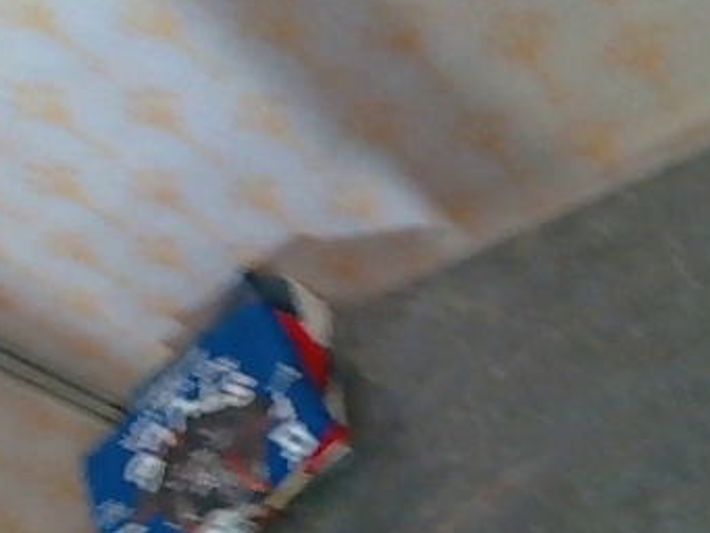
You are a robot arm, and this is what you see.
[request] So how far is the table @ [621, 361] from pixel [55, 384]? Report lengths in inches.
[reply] ~28.1 inches.
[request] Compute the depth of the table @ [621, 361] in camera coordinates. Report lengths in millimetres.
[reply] ~604 millimetres.
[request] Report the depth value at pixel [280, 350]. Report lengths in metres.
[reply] ~0.725 metres.
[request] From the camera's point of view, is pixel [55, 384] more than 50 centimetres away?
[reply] Yes.
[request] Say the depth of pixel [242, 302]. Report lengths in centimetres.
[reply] ~86.0 centimetres.
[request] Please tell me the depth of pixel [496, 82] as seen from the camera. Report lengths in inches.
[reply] ~26.2 inches.
